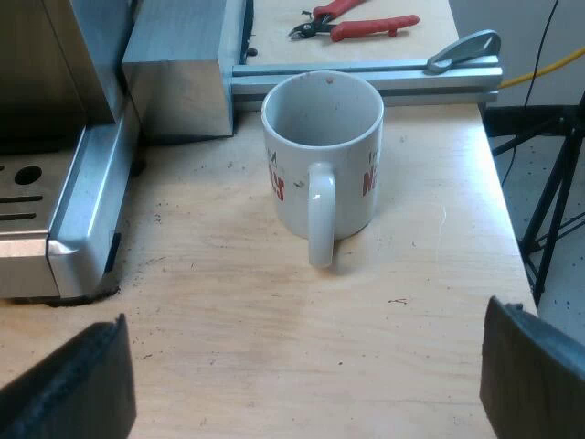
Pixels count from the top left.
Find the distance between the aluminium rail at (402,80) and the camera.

Judging by eye, the aluminium rail at (402,80) is 49.8 centimeters from the camera.

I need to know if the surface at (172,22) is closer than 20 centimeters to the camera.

no

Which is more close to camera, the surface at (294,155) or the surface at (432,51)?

In the comparison between the surface at (294,155) and the surface at (432,51), the closer to the camera is the surface at (294,155).

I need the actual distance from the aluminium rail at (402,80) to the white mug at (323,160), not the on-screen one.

The segment joining the aluminium rail at (402,80) and the white mug at (323,160) has a length of 18.2 centimeters.

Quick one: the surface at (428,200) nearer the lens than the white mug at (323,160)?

no

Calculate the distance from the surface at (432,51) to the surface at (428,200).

The direct distance between the surface at (432,51) and the surface at (428,200) works out to 20.6 centimeters.

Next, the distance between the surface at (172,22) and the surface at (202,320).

Taking depth into account, the surface at (172,22) and the surface at (202,320) are 26.3 centimeters apart.

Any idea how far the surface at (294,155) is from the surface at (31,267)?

In the real scene, the surface at (294,155) and the surface at (31,267) are separated by 18.7 centimeters, point to point.

